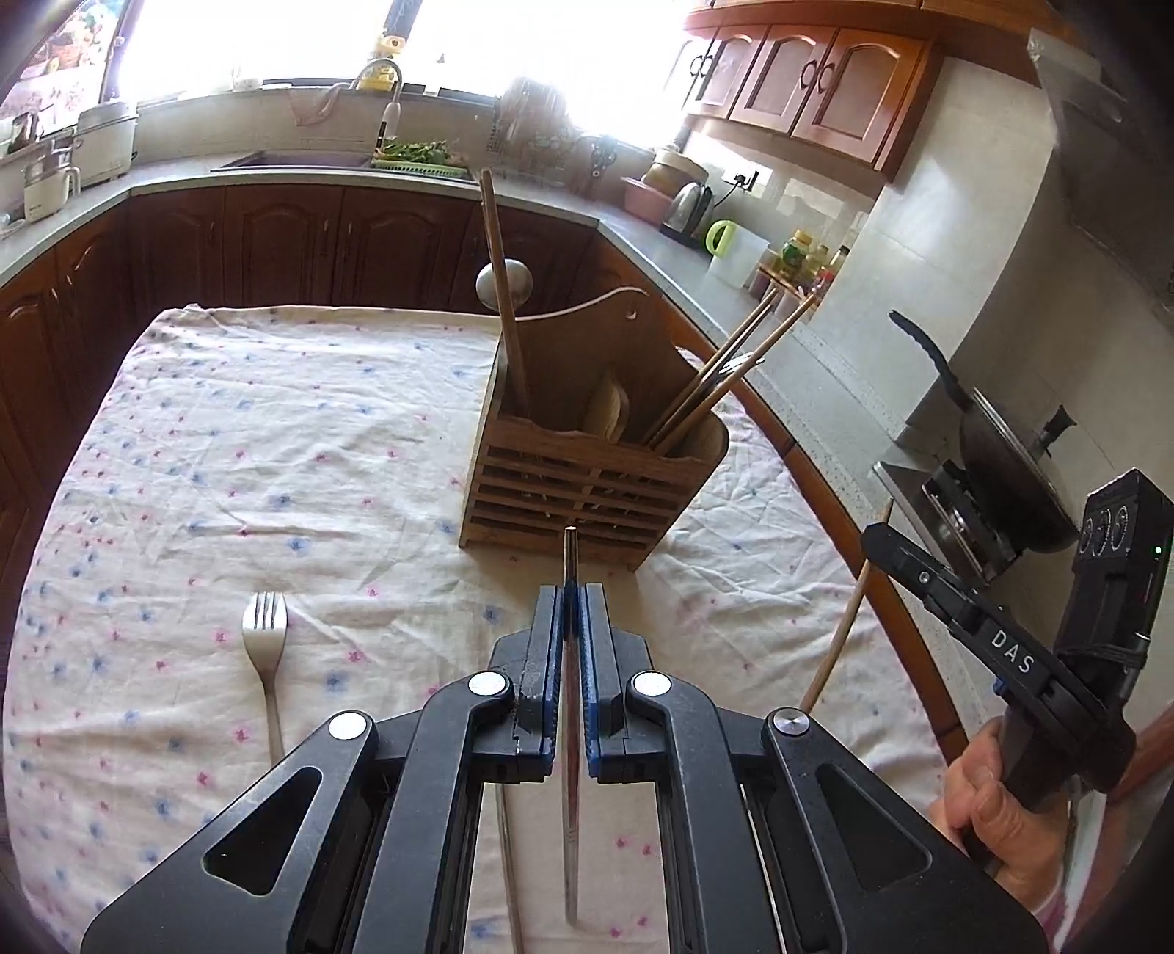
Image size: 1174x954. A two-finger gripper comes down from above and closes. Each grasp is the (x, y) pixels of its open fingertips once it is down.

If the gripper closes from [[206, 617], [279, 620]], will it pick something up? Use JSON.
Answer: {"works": false, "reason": "finger_hits_object"}

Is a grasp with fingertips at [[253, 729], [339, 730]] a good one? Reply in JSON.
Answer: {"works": false, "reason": "misses"}

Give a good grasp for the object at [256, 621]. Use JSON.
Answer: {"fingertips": [[229, 644], [306, 644]]}

